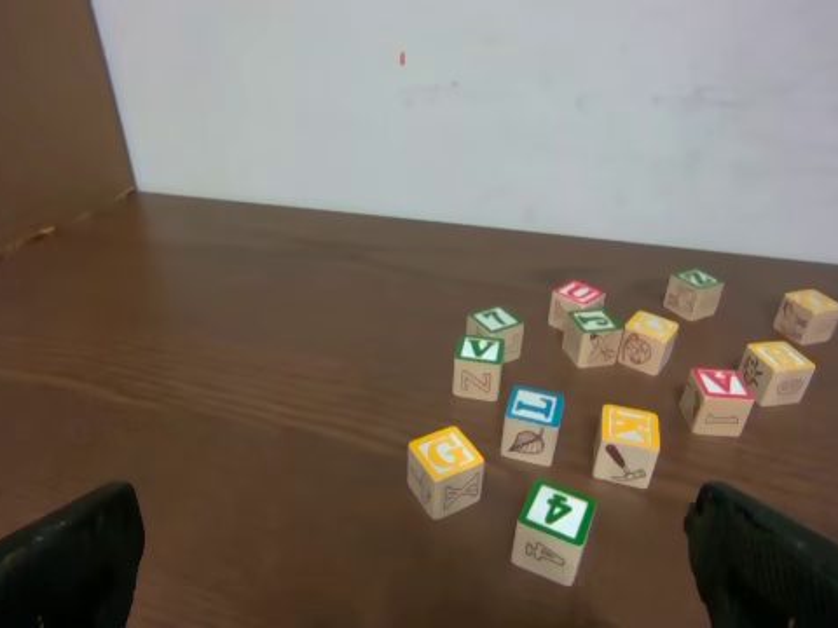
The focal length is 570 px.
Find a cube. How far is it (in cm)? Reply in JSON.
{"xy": [556, 517], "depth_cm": 25.9}
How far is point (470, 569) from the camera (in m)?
0.27
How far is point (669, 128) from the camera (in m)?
0.53
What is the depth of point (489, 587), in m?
0.26
